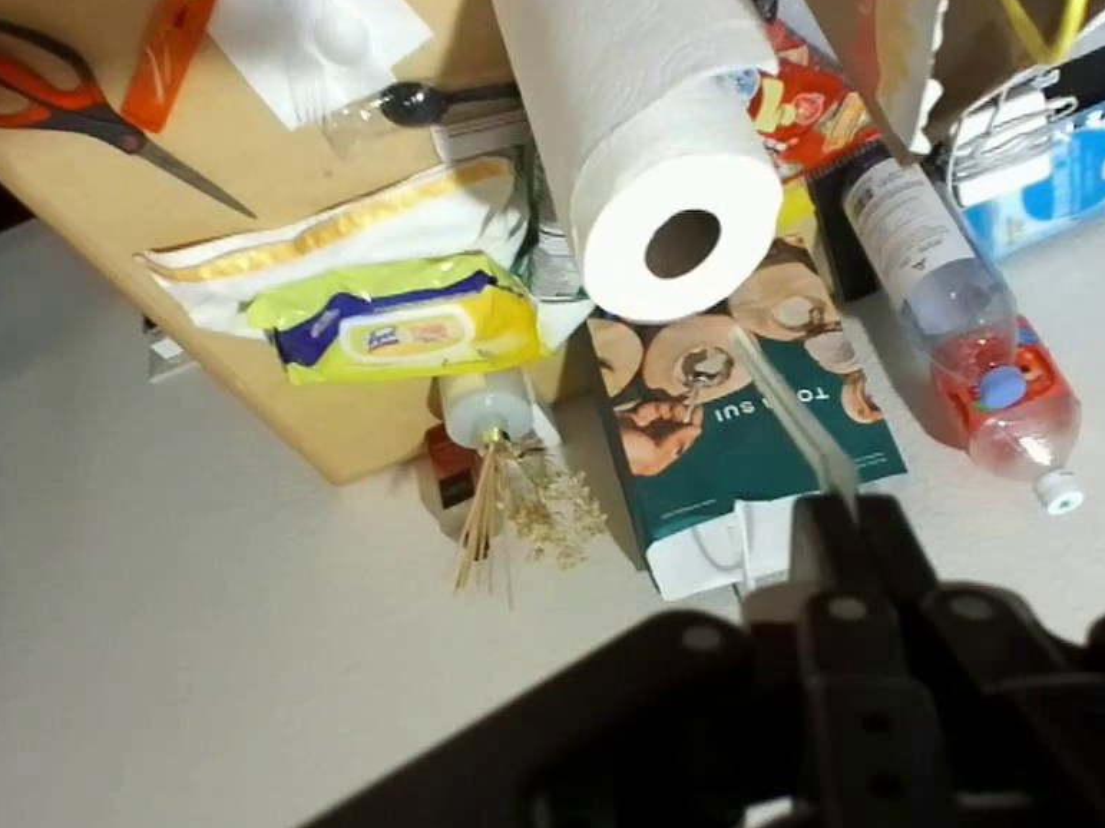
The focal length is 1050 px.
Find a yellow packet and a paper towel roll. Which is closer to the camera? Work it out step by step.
Yellow packet: at (402, 320), depth ~ 84.5 cm
Paper towel roll: at (631, 26), depth ~ 49.3 cm
Depths: 49.3 < 84.5
Closer: paper towel roll
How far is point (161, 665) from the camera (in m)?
1.030
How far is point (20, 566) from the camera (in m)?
1.139
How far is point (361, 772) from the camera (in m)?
0.918
